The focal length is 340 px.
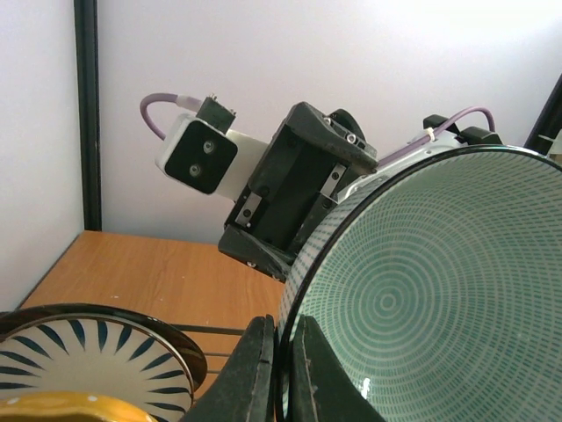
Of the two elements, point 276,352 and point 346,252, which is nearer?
point 276,352

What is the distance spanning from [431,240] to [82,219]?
0.816 meters

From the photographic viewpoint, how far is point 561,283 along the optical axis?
0.117 metres

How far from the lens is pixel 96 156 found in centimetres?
73.4

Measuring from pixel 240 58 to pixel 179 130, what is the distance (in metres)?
0.544

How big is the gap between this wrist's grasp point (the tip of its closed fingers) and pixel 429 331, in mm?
75

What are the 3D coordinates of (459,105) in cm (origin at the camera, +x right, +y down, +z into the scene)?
(41.4, -24.3, 77.7)

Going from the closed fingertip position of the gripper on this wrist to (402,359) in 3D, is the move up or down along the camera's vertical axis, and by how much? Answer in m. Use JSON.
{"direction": "down", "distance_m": 0.024}

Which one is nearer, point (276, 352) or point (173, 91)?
point (276, 352)

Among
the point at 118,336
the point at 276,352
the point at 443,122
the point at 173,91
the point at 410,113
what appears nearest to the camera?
the point at 276,352

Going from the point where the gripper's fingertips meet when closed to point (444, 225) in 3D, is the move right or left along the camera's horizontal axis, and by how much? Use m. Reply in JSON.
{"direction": "right", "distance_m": 0.059}

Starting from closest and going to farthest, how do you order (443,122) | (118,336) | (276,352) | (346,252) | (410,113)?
(276,352)
(346,252)
(118,336)
(443,122)
(410,113)

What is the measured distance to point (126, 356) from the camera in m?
0.332

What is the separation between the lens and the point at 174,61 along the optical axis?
0.685m

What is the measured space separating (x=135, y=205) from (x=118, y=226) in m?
0.073

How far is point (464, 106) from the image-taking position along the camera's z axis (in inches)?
30.73

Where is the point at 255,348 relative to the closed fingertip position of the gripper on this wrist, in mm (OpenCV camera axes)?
(-6, -6, -23)

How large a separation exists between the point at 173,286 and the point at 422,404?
0.589m

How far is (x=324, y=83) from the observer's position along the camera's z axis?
2.396ft

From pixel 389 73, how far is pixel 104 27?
22.79 inches

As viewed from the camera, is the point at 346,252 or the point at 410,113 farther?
the point at 410,113

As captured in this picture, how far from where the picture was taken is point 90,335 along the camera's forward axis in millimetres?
314

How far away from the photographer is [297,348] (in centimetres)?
7.3

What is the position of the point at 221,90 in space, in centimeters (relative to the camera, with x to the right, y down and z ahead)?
(-11.8, -25.3, 71.8)

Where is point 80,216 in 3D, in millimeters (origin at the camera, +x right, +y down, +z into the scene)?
(-440, 11, 758)

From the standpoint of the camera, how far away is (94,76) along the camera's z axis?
0.665 m

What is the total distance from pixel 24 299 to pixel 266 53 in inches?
24.67
